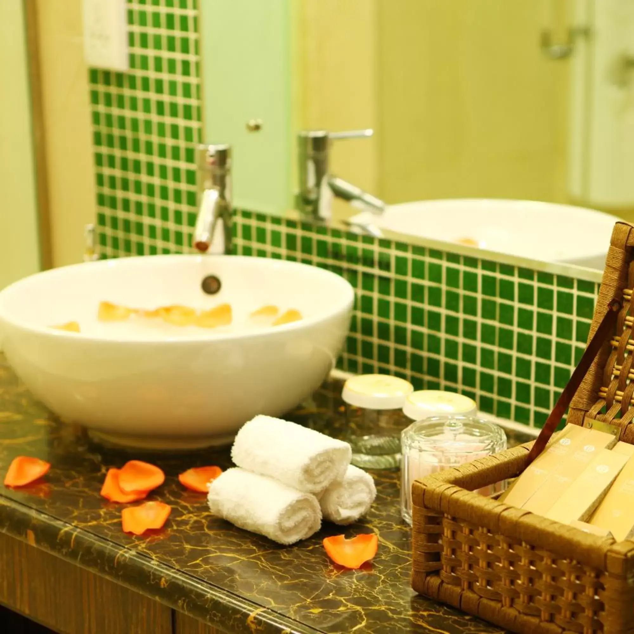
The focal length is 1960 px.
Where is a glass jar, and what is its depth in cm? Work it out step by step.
Position in the image: (446, 450)
Edge pixels: (402, 470), (500, 427)
Apparent size = √((500 − 402)² + (470 − 427)²) = 107 px
Physical size ≈ 10.3 cm
Depth = focal length × physical size / apparent size = 1960 × 10.3 / 107 = 188.7 cm
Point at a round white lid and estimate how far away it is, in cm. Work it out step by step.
Position in the image: (437, 404)
Edge pixels: (403, 405), (475, 405)
Apparent size = 475 − 403 = 72 px
Physical size ≈ 7.5 cm
Depth = focal length × physical size / apparent size = 1960 × 7.5 / 72 = 204.2 cm
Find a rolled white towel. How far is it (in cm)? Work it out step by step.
Position in the image: (290, 453)
Edge pixels: (235, 439), (346, 469)
Apparent size = √((346 − 235)² + (469 − 439)²) = 115 px
Physical size ≈ 10.7 cm
Depth = focal length × physical size / apparent size = 1960 × 10.7 / 115 = 182.4 cm
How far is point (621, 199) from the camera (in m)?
2.045
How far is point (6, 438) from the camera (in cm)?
208.3
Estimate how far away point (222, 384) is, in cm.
196.8
